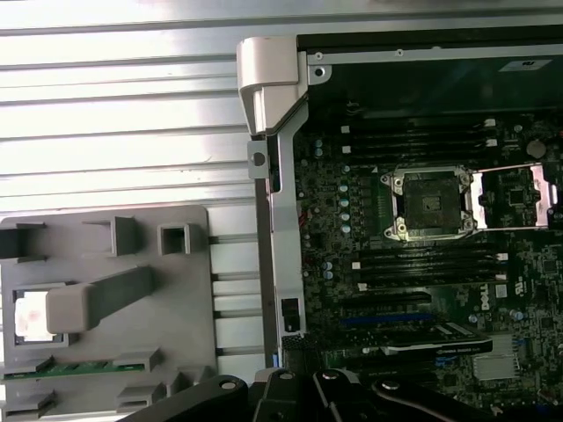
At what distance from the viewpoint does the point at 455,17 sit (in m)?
0.391

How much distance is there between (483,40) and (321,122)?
6.56 inches

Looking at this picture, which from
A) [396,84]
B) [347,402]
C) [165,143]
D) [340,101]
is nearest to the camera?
[347,402]

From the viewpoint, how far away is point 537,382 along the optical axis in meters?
0.357

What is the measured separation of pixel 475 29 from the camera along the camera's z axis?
0.212 metres

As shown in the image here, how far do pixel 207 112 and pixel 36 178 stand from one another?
0.197 meters

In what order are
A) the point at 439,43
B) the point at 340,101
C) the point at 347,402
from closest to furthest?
the point at 347,402
the point at 439,43
the point at 340,101

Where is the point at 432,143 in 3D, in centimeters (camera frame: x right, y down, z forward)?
(15.8, -7.4, 36.0)

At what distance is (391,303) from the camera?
353 millimetres

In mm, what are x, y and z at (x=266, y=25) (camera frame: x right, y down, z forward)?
(-15, -210, 384)

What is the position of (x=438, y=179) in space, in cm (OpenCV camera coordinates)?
(16.3, -3.6, 35.8)

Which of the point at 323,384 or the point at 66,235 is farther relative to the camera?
the point at 66,235

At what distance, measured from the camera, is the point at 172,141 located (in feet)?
1.235

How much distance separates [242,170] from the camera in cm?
37.8

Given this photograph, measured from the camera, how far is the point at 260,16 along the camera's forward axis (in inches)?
15.14

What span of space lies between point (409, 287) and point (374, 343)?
0.089 metres

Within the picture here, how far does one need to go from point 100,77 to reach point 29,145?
0.106 meters

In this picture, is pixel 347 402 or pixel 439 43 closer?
pixel 347 402

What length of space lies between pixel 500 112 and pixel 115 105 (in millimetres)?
411

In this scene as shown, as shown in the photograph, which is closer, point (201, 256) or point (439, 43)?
point (439, 43)

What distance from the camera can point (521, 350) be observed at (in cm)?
35.7

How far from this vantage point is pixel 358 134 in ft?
1.169

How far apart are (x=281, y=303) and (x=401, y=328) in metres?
0.171
